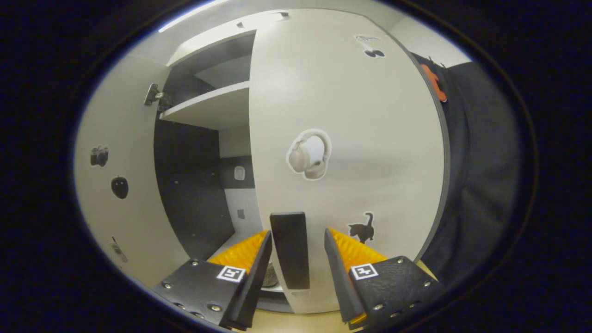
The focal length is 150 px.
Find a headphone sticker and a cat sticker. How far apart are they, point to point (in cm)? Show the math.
Headphone sticker: at (307, 162), depth ≈ 15.2 cm
Cat sticker: at (362, 230), depth ≈ 15.8 cm
Offset across the image ≈ 11.8 cm
Depth offset = 15.8 - 15.2 = 0.6 cm
Straight-line distance = √(offset across the image² + depth offset²) = √(11.8² + 0.6²) = 11.8 cm
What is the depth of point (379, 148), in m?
0.145
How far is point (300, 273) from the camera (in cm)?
13.8
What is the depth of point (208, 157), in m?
0.397
